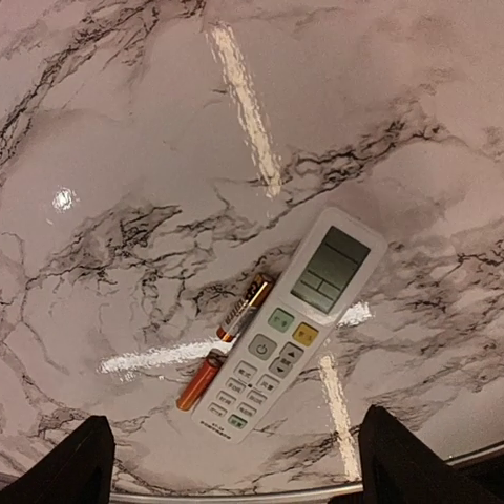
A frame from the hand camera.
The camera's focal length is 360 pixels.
Quick check: is the white remote control left or right of the hand in the frame?
right

As seen in the picture, which way should the gripper move horizontally to close the gap between itself and the green button at (280,319)?
right

If the robot moves its gripper to the left, does the gripper head away from the yellow button at (306,335)?
yes

To get to the yellow button at (306,335), what vertical direction in the photo does the white remote control need to move in?
down

